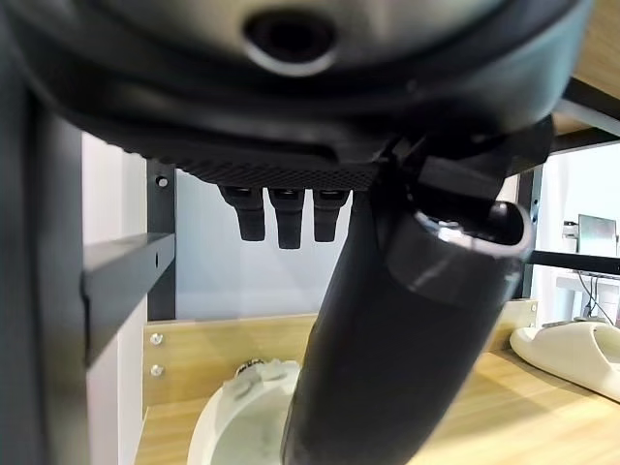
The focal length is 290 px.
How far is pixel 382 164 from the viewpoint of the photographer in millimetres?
65

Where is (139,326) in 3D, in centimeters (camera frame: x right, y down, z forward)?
(-21.4, 9.7, 34.0)

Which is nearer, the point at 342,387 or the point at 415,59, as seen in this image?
the point at 415,59

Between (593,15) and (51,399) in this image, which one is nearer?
(51,399)

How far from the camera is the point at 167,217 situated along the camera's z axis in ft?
1.23

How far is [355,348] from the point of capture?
6.8cm

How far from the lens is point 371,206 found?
6.3 centimetres

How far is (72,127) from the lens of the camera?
0.06 metres

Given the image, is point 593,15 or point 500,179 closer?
point 500,179

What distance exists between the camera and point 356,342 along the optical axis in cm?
6.8

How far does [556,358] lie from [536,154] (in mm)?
534

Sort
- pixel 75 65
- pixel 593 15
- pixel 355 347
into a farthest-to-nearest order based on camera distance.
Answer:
pixel 593 15 > pixel 355 347 > pixel 75 65

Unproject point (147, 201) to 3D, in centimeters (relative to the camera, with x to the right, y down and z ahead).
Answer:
(-22.2, -5.2, 37.1)

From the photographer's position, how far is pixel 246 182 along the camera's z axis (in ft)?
0.27

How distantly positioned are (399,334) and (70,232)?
0.250 feet

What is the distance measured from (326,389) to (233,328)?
12.39 inches

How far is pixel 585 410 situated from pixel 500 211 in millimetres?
473

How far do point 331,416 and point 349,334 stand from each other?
0.03m

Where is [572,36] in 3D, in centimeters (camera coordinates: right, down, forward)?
(4.0, -3.3, 4.6)

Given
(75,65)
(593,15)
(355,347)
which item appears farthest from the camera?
(593,15)

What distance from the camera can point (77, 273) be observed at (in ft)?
0.23

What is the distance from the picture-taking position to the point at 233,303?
399mm
